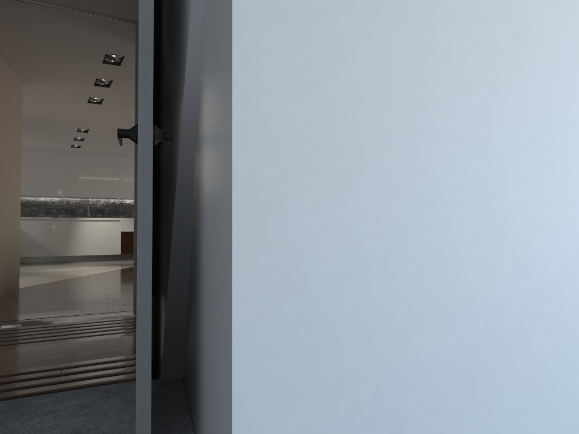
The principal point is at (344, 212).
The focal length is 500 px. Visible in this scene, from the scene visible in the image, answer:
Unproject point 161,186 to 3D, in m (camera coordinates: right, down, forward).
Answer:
(-0.84, -0.12, 2.28)

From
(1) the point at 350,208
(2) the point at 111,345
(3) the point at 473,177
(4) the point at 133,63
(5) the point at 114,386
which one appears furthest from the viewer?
(4) the point at 133,63

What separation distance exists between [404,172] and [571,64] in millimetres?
571

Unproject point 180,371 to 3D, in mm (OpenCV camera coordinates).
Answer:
(-749, 728, 2269)

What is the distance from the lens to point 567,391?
1.21 metres

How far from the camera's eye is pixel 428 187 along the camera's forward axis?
1.08 meters

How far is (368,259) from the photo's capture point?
1.02m

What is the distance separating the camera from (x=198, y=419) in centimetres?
155

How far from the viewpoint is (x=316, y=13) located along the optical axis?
1.00m

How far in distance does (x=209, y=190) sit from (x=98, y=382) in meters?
1.46

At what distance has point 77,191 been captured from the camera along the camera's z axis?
453 inches

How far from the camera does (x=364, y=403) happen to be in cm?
101

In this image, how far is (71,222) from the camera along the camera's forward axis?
11.1m

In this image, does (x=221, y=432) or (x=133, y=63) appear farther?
(x=133, y=63)

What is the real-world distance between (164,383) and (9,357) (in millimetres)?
1116

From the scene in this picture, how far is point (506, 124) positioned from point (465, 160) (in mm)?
152

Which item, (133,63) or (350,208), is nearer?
(350,208)

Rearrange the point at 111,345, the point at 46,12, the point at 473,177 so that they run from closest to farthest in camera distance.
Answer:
the point at 473,177 → the point at 111,345 → the point at 46,12

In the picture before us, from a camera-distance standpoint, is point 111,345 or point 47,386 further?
point 111,345

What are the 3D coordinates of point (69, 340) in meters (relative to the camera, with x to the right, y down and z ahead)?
(-1.71, 0.80, 3.10)

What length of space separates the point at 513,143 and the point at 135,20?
13.5 feet

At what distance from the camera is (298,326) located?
960 millimetres

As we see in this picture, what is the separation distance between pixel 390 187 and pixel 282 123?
263 mm
